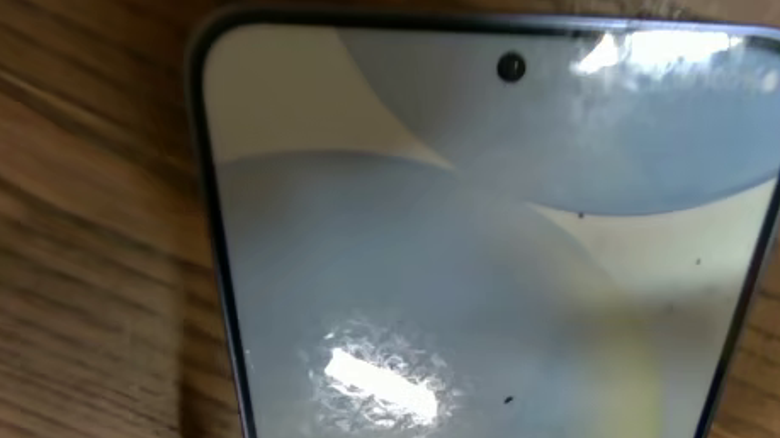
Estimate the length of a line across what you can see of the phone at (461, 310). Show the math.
Actual span: about 7.6 cm
Edge pixels: (223, 303), (740, 320)
Span in the image = sqrt((740 - 223)^2 + (320 - 303)^2) = 517 px
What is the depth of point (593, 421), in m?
0.09
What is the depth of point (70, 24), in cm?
6.8
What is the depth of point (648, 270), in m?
0.08
